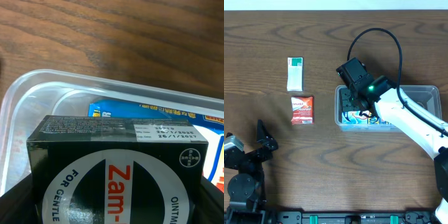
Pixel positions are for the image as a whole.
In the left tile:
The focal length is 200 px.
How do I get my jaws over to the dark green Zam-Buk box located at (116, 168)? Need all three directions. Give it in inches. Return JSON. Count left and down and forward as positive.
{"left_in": 0.0, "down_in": -0.9, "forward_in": -0.6}
